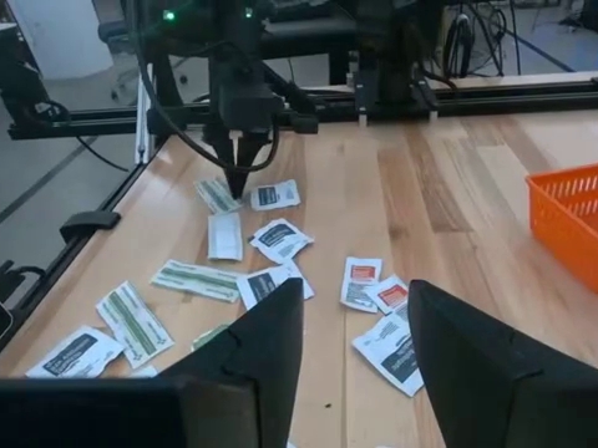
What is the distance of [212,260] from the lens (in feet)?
1.302

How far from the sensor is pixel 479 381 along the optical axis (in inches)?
2.66

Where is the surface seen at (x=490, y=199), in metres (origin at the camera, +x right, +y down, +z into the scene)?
(0.210, -0.027, 0.430)

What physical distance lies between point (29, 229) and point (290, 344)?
91.11 inches

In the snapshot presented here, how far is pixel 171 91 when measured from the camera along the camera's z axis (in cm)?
64.0

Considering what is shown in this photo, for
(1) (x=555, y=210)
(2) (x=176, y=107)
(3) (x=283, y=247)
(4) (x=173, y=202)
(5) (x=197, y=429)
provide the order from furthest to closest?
1. (2) (x=176, y=107)
2. (4) (x=173, y=202)
3. (3) (x=283, y=247)
4. (1) (x=555, y=210)
5. (5) (x=197, y=429)

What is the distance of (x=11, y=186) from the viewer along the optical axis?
93.02 inches

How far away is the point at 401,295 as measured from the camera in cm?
33.4

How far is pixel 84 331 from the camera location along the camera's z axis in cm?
33.7

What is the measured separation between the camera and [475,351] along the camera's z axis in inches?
2.67

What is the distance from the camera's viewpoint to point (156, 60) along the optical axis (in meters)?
0.610

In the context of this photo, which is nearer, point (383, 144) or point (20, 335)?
point (20, 335)

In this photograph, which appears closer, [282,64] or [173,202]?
[173,202]

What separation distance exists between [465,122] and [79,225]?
0.536 m

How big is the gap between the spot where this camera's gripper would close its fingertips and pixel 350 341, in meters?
0.208

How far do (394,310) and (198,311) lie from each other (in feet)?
0.532

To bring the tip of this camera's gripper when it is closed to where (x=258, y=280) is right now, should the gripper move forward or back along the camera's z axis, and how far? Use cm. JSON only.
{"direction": "forward", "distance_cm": 25.9}

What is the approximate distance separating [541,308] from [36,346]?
402mm

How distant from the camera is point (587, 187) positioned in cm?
36.5

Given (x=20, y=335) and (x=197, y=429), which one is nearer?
(x=197, y=429)

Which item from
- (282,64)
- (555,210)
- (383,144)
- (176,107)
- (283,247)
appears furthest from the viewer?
(282,64)

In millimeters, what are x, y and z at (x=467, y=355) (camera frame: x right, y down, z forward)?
(31, 24, 71)

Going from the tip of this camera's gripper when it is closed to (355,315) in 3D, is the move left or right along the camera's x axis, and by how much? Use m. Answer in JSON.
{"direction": "right", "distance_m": 0.029}

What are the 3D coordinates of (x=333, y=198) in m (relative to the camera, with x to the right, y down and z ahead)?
(0.040, -0.029, 0.465)

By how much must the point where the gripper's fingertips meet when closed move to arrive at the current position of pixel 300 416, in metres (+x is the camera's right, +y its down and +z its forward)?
(-0.015, 0.105, 0.151)

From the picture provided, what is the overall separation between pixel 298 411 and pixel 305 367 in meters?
0.033

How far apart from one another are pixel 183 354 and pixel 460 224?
28.5 centimetres
